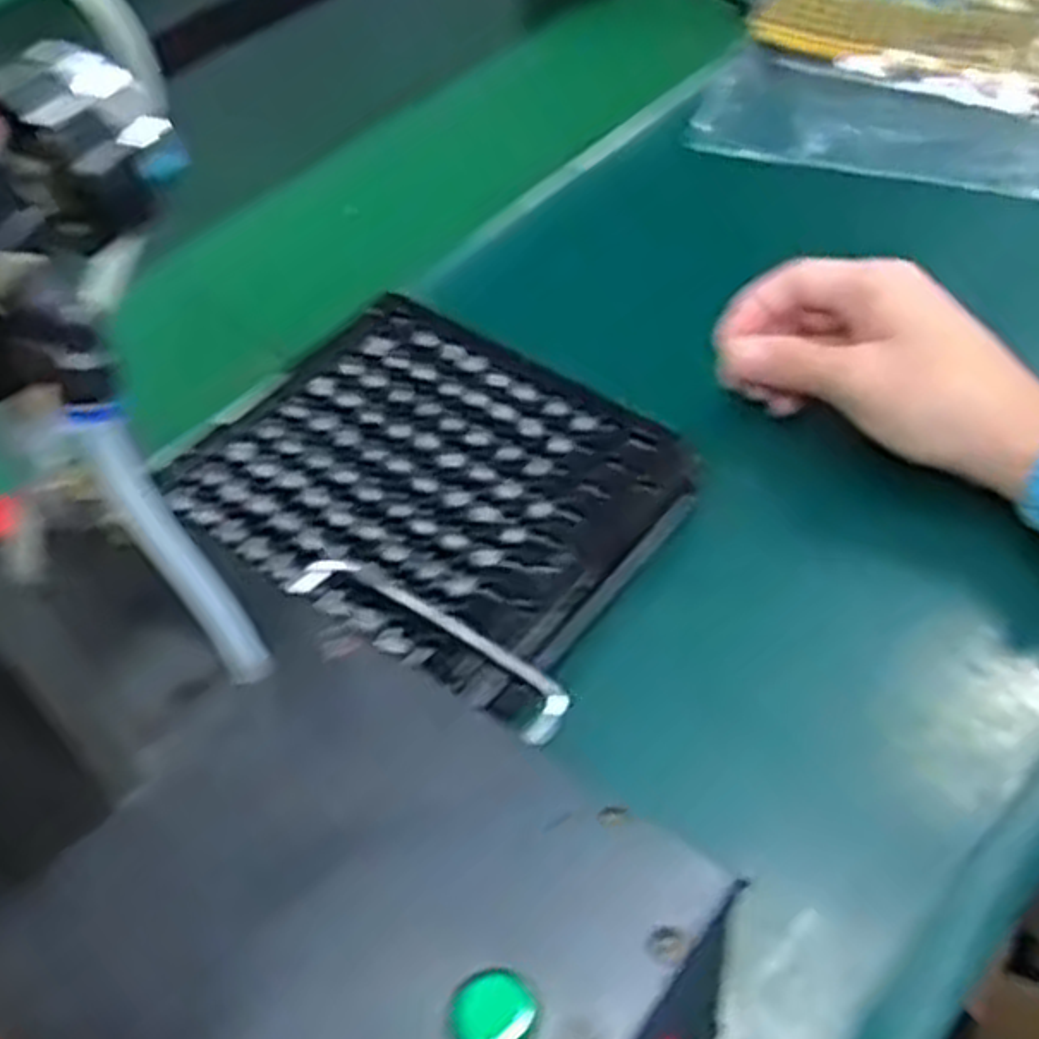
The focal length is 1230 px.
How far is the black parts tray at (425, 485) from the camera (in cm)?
47.4
